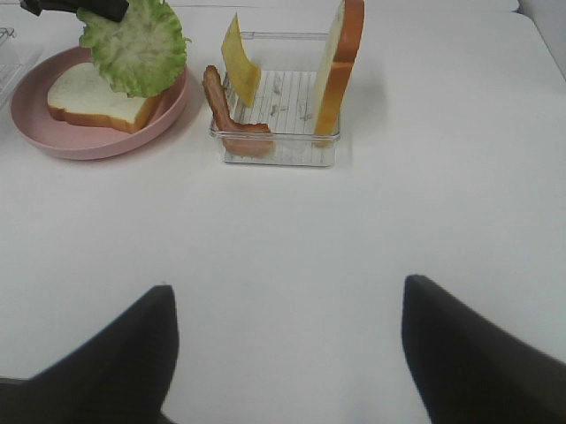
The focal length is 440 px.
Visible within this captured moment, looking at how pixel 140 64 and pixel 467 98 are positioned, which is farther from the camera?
pixel 467 98

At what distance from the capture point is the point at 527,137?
1.617 feet

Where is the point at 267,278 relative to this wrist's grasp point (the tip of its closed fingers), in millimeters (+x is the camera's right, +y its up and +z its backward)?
(-14, -42, -269)

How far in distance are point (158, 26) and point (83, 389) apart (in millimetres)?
456

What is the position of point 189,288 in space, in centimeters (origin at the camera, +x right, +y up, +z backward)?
(-8.2, -8.1, -38.7)

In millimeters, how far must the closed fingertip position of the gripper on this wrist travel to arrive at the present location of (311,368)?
243

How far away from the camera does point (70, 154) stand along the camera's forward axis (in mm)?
466

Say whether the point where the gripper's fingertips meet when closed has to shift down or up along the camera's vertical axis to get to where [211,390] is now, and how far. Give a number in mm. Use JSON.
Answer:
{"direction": "down", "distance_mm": 115}

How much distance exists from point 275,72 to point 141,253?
30.1cm

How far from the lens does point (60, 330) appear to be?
14.43 inches

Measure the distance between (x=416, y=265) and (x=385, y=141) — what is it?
0.159m

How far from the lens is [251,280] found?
1.278ft

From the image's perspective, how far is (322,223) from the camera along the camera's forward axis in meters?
0.426

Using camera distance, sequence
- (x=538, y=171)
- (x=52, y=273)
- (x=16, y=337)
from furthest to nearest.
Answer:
(x=538, y=171), (x=52, y=273), (x=16, y=337)

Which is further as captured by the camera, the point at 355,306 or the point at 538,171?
the point at 538,171

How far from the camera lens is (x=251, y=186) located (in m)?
0.459

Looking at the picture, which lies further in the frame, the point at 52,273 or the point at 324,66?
the point at 324,66

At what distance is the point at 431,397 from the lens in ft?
0.339

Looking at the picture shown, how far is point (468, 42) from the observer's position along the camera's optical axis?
0.610 m

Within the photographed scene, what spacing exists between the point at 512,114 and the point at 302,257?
31.2 cm

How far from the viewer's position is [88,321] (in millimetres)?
371

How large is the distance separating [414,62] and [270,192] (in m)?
0.287

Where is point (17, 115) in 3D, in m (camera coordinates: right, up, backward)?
(-0.299, 0.091, -0.503)

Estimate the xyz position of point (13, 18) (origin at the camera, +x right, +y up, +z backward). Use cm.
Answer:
(-41.0, 26.9, -67.7)

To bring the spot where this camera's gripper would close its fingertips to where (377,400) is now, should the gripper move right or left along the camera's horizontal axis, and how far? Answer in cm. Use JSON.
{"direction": "right", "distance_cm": 6.8}

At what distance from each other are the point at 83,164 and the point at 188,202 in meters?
0.133

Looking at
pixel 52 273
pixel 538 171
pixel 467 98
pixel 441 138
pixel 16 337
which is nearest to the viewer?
pixel 16 337
